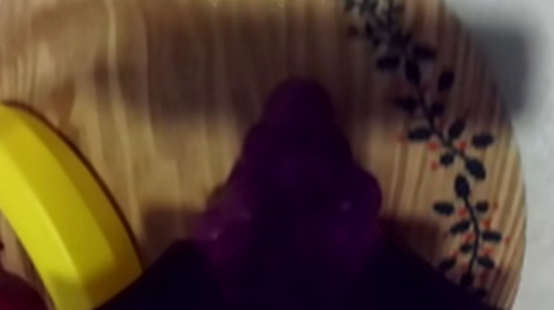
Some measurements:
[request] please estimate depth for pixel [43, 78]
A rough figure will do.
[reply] Approximately 16 cm
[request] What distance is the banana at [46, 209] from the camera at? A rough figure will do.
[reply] Approximately 14 cm
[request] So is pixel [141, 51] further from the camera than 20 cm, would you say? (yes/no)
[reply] No
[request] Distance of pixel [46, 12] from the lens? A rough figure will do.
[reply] Approximately 15 cm
